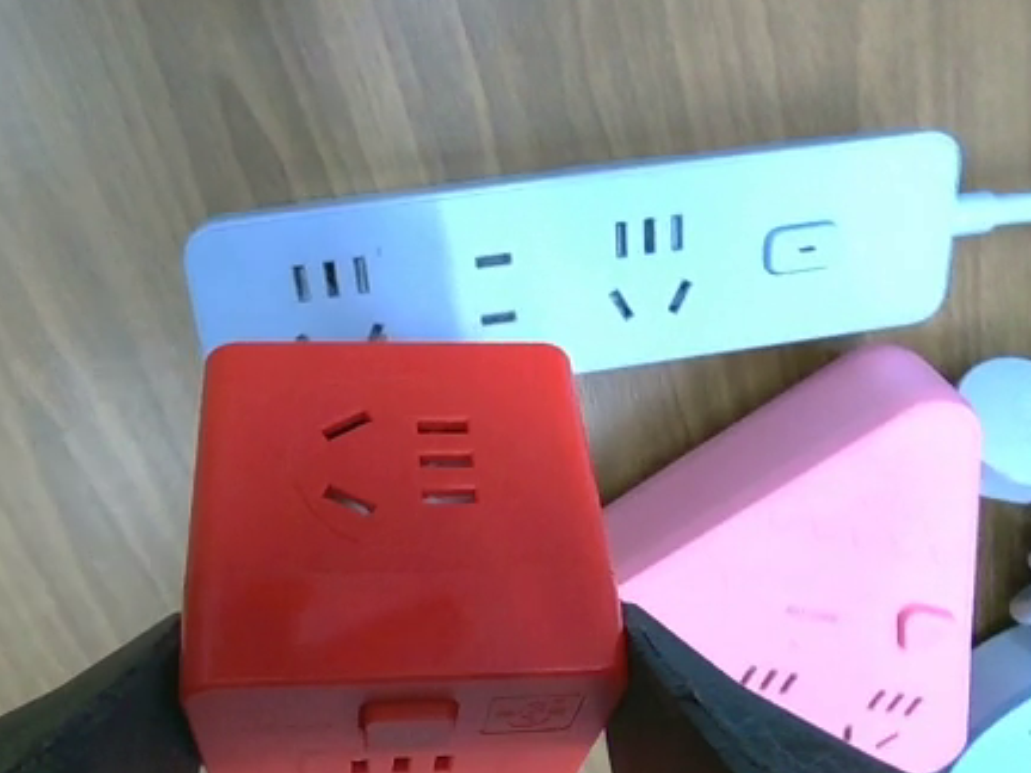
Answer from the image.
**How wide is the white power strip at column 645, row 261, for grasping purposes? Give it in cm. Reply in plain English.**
Close to 4.3 cm.

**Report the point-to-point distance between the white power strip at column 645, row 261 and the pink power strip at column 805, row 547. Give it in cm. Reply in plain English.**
They're about 7.9 cm apart.

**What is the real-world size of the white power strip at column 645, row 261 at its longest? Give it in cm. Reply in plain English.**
Looks like 17.2 cm.

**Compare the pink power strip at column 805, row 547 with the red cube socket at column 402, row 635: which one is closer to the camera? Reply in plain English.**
The red cube socket is the nearer one.

